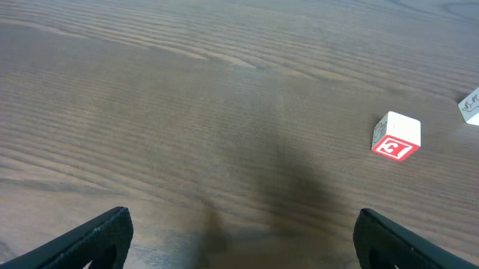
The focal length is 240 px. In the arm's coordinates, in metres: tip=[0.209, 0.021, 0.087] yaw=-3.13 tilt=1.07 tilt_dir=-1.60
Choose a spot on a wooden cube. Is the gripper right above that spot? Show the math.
Wooden cube: at (397, 135)
Where the gripper would land: (230, 259)
Gap right in the image ~ 0.144 m
Gap up in the image ~ 0.096 m
Image right, in the arm's axes = (cos(yaw), sin(yaw)) = (cos(-3.13), sin(-3.13)) = (-1.000, -0.012)
Image up, in the arm's axes = (-sin(yaw), cos(yaw)) = (0.012, -1.000)
Move = gap right * image right + gap up * image up = 0.144 * (-1.000, -0.012) + 0.096 * (0.012, -1.000) = (-0.143, -0.098) m
New position = tip + move = (0.209, 0.021) + (-0.143, -0.098) = (0.066, -0.077) m
Length of the move = sqrt((-0.143)**2 + (-0.098)**2) = 0.173 m
Lined up (within 0.02 m)? 0.173 >= 0.02, so no
